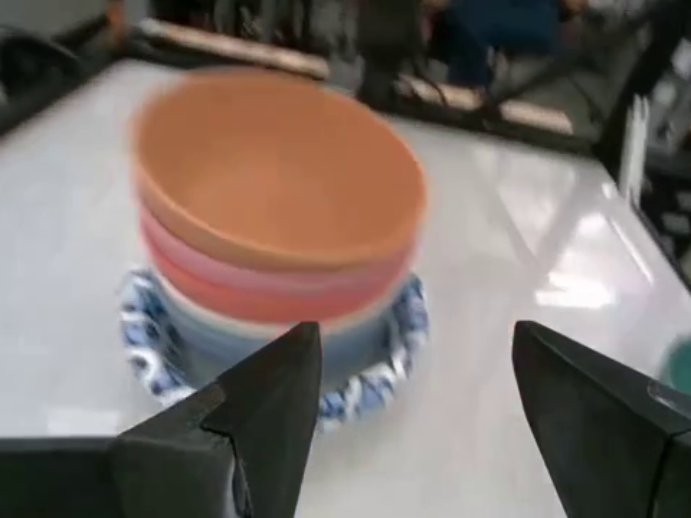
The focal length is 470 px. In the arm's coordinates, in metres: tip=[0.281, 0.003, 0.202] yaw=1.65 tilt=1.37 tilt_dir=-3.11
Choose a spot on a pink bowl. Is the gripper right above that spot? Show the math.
Pink bowl: at (362, 278)
Spot straight below the gripper: below the image
Offset right in the image: about -0.006 m
Offset up in the image: about 0.096 m
Image right, in the arm's axes = (cos(yaw), sin(yaw)) = (cos(1.65), sin(1.65)) = (-0.079, 0.997)
Image up, in the arm's axes = (-sin(yaw), cos(yaw)) = (-0.997, -0.079)
Move = offset right * image right + offset up * image up = -0.006 * (-0.079, 0.997) + 0.096 * (-0.997, -0.079) = (-0.095, -0.014) m
Target = tip + move = (0.281, 0.003) + (-0.095, -0.014) = (0.186, -0.011) m
Distance to move = sqrt((-0.095)^2 + (-0.014)^2) = 0.096 m
Lined up (within 0.02 m)? 0.096 >= 0.02, so no
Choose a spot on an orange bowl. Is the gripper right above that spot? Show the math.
Orange bowl: at (281, 179)
Spot straight below the gripper: below the image
Offset right in the image: about -0.058 m
Offset up in the image: about 0.178 m
Image right, in the arm's axes = (cos(yaw), sin(yaw)) = (cos(1.65), sin(1.65)) = (-0.079, 0.997)
Image up, in the arm's axes = (-sin(yaw), cos(yaw)) = (-0.997, -0.079)
Move = offset right * image right + offset up * image up = -0.058 * (-0.079, 0.997) + 0.178 * (-0.997, -0.079) = (-0.173, -0.072) m
Target = tip + move = (0.281, 0.003) + (-0.173, -0.072) = (0.108, -0.069) m
Distance to move = sqrt((-0.173)^2 + (-0.072)^2) = 0.187 m
Lined up (within 0.02 m)? 0.187 >= 0.02, so no
